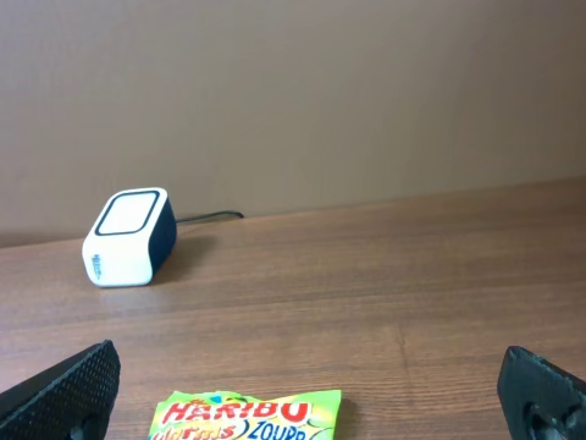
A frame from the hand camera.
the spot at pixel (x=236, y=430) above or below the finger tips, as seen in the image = below
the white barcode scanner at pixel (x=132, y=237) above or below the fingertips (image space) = above
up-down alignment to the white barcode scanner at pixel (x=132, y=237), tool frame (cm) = down: 15
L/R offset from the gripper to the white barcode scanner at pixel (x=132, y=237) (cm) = left: 22
